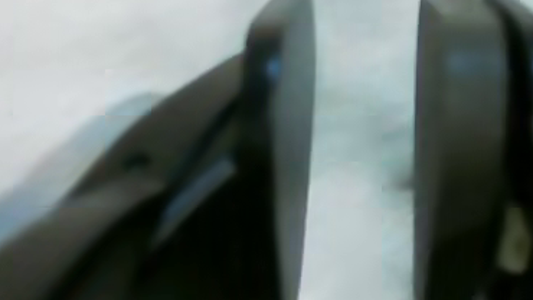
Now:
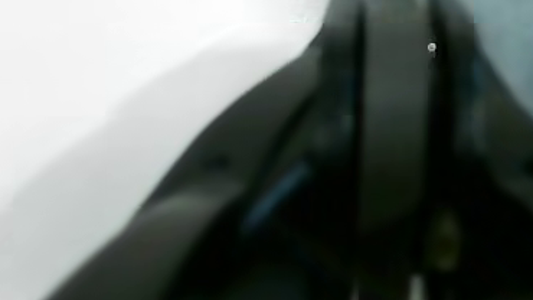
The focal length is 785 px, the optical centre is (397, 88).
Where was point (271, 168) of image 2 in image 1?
on the gripper
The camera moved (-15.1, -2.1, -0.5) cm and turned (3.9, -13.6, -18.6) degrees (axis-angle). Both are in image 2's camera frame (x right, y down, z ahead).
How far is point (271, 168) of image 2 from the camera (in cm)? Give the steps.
Same point in image 1: it moves with the camera, so can't triangulate
Depth ≈ 8.6 cm
